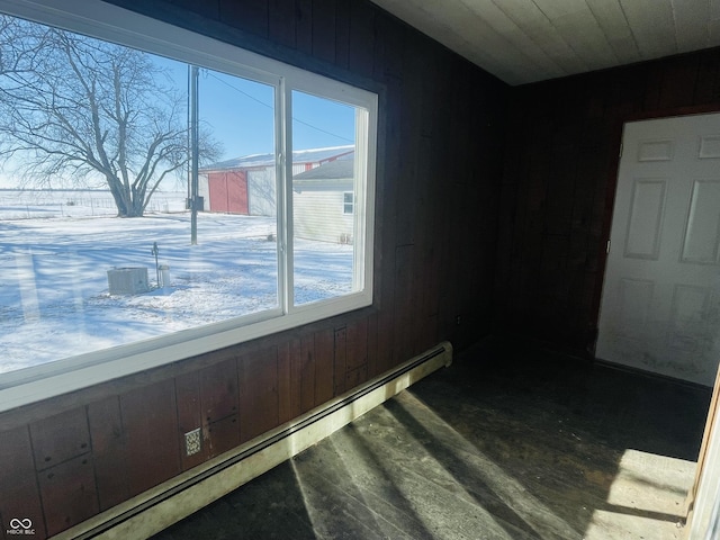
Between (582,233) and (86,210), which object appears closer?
(86,210)

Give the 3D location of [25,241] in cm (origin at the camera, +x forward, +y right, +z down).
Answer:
(122, -110, -9)

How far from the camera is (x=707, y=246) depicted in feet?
8.89

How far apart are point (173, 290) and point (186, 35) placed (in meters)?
1.01

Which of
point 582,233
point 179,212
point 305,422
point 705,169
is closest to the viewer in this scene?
point 179,212

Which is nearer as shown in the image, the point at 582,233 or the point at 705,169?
the point at 705,169

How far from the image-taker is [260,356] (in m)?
1.83

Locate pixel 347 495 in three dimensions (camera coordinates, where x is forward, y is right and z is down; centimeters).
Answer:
(174, -6, 105)

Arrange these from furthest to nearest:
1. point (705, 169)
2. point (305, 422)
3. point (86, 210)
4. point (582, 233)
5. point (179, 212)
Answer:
point (582, 233)
point (705, 169)
point (305, 422)
point (179, 212)
point (86, 210)

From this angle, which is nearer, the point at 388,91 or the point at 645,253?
the point at 388,91

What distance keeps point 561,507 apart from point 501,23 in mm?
2643

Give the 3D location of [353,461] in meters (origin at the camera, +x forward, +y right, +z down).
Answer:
(1.96, -0.03, 1.01)

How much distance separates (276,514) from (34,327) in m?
1.20

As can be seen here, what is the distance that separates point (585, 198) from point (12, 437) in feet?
12.5

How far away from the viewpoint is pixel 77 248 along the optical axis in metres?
1.33

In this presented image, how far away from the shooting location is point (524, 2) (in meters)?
2.04

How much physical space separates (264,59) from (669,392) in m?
3.44

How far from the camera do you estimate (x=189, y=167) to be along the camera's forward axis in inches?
61.8

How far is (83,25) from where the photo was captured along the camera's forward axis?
1.24 meters

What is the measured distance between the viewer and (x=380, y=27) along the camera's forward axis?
2197 millimetres

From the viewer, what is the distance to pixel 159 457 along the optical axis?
5.06ft

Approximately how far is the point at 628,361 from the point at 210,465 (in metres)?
3.26

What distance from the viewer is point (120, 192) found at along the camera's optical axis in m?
1.40
